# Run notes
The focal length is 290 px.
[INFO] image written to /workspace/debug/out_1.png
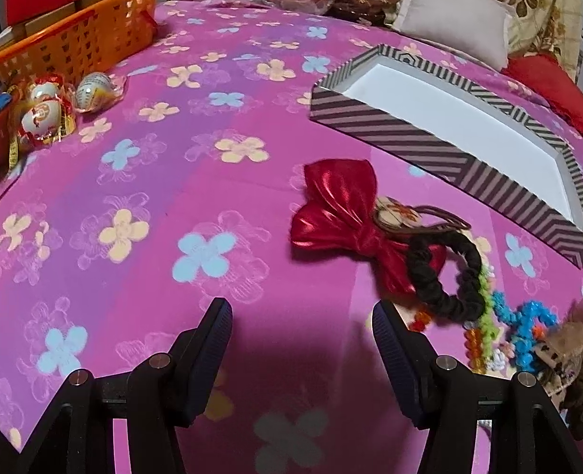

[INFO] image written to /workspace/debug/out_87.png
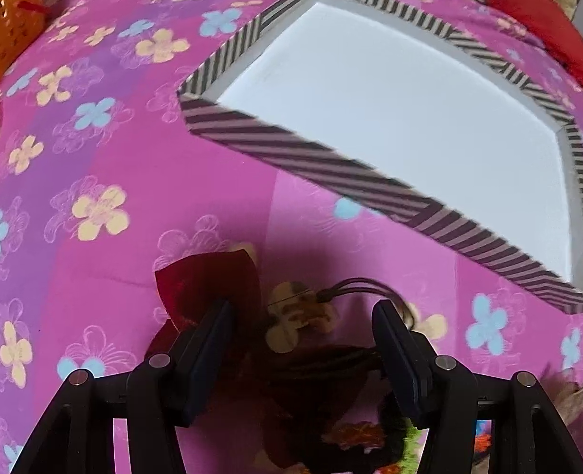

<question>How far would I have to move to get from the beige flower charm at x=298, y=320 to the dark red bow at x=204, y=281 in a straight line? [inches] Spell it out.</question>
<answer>Two inches.</answer>
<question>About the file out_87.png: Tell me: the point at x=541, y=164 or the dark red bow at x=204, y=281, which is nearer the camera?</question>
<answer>The dark red bow at x=204, y=281.</answer>
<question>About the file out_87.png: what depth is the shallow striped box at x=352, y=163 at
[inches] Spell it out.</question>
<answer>Five inches.</answer>
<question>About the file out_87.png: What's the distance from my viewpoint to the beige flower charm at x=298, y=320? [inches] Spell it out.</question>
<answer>Five inches.</answer>
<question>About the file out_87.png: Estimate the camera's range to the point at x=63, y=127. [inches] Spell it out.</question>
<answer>Seven inches.</answer>
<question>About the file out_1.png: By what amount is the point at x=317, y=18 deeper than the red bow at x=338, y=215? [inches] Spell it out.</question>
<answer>Fifteen inches.</answer>
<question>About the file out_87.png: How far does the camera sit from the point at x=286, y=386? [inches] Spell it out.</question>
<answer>Five inches.</answer>
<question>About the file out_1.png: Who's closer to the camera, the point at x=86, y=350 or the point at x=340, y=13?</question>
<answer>The point at x=86, y=350.</answer>
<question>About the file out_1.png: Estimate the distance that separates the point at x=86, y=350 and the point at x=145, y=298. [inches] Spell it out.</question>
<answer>Two inches.</answer>
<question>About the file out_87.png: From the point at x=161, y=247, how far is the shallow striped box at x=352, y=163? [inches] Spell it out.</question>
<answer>Four inches.</answer>
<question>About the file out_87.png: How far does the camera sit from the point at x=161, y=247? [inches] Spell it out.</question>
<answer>Six inches.</answer>
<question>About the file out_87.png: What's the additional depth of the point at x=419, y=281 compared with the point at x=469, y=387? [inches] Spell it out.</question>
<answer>Four inches.</answer>
